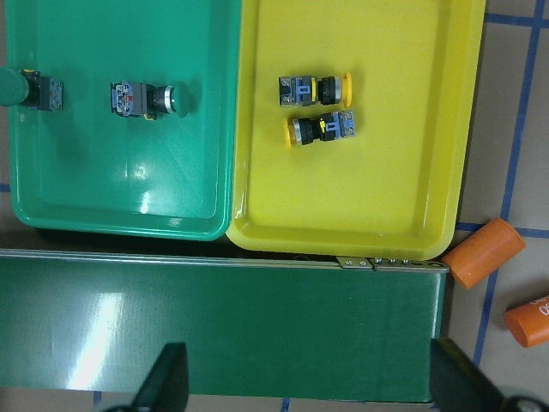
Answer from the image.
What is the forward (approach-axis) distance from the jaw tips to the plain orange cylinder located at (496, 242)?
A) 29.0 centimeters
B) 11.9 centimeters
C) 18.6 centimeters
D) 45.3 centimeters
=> A
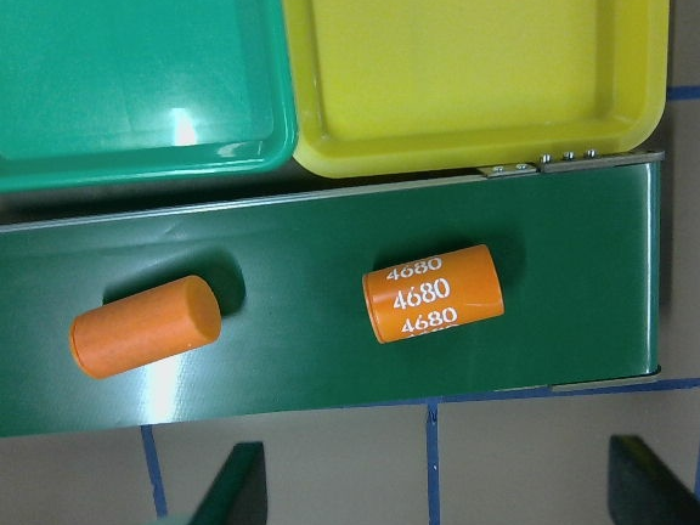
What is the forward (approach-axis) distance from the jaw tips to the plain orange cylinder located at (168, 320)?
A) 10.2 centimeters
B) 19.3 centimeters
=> B
